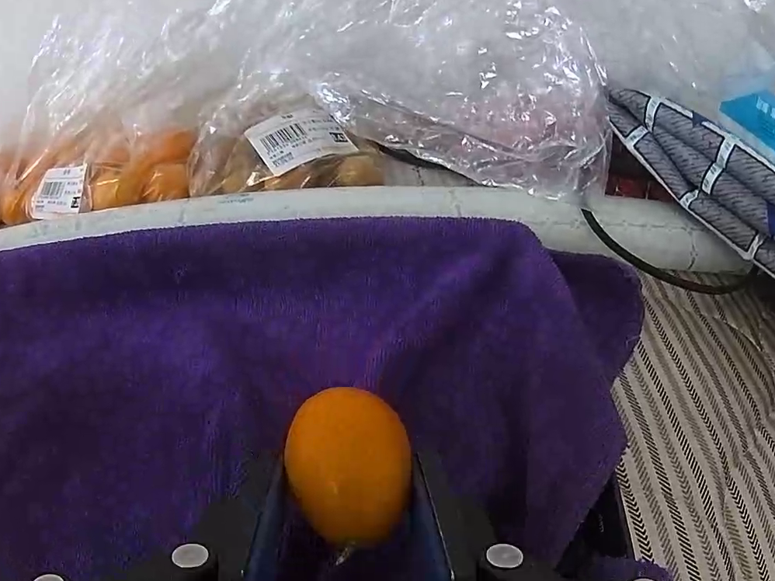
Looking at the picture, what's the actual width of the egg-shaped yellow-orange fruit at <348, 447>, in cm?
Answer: That'd be about 2.9 centimetres.
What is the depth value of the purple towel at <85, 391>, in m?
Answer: The camera is 0.167 metres from the purple towel at <85, 391>.
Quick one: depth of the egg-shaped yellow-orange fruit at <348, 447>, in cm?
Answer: 10.5 centimetres, roughly.
